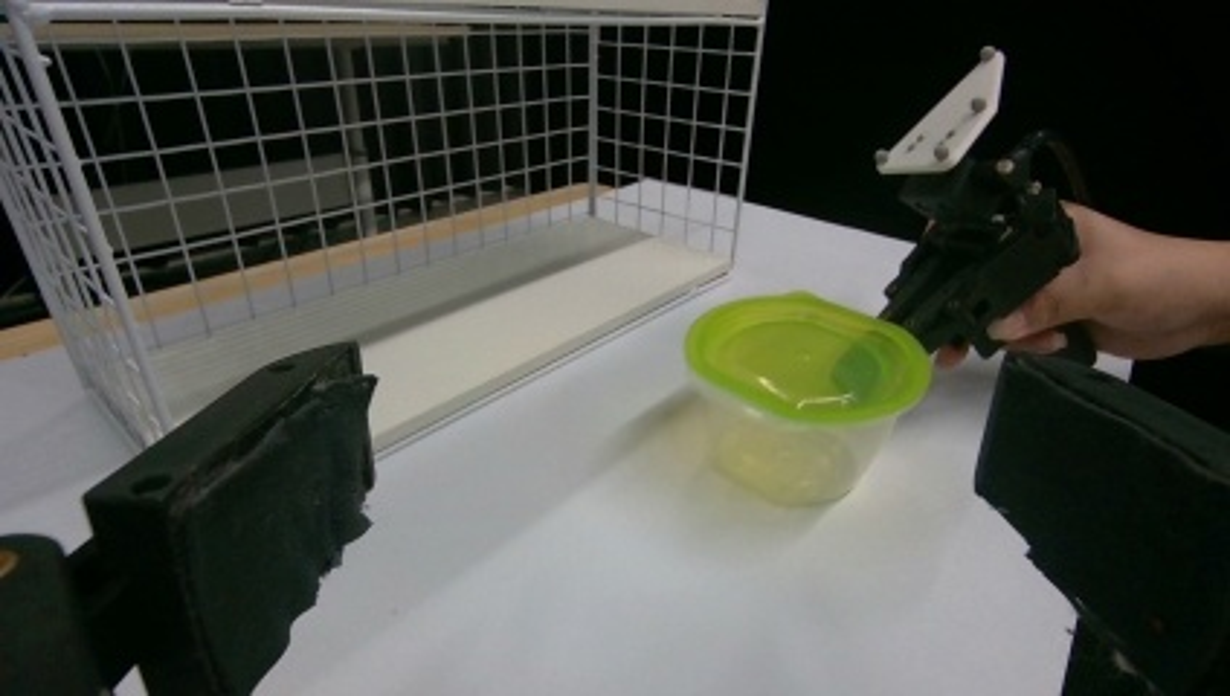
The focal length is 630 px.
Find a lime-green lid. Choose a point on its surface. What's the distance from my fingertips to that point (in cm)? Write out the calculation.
Where the fingertips would meet: pixel (668, 390), depth ≈ 11.4 cm
Lime-green lid: pixel (816, 363), depth ≈ 28.4 cm
Forward = object depth - fingertip depth = 28.4 - 11.4 = 17.0 cm
Right of the fingertips ≈ 8.1 cm
Down from the fingertips ≈ -0.1 cm
Straight-line distance = √(forward² + right² + down²) = √(17.0² + 8.1² + (-0.1)²) = 18.8 cm
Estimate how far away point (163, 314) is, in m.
0.394
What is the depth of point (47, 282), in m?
0.307
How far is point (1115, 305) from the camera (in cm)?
31.2
